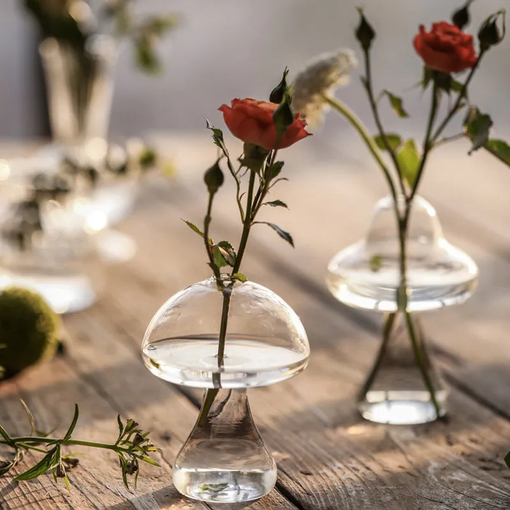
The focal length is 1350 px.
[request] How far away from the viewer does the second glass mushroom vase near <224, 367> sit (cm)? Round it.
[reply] 66 centimeters.
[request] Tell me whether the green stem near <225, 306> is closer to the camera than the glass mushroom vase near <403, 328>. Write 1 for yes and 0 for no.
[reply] 1
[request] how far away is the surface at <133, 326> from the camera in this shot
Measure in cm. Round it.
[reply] 97 centimeters.
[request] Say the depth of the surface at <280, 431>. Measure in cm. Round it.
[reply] 80 centimeters.
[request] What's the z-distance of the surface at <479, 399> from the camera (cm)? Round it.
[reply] 84 centimeters.
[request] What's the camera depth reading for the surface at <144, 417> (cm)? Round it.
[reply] 81 centimeters.
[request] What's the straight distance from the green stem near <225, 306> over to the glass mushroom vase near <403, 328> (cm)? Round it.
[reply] 17 centimeters.
